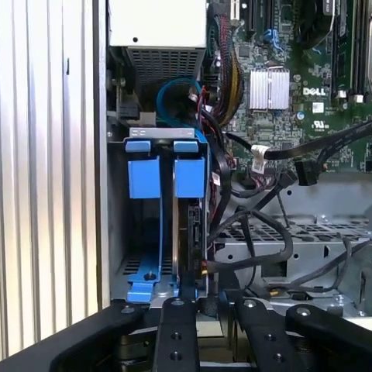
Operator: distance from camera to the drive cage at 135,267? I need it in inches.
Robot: 10.7 inches.
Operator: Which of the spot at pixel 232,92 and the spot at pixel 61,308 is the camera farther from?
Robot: The spot at pixel 61,308.
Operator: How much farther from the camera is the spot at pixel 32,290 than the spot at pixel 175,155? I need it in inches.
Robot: 5.6 inches.
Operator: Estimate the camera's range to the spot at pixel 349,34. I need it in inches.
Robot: 12.7 inches.
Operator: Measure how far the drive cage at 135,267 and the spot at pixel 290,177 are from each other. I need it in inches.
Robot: 7.2 inches.
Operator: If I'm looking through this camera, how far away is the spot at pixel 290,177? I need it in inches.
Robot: 12.8 inches.
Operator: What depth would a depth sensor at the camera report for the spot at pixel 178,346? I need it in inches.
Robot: 3.4 inches.
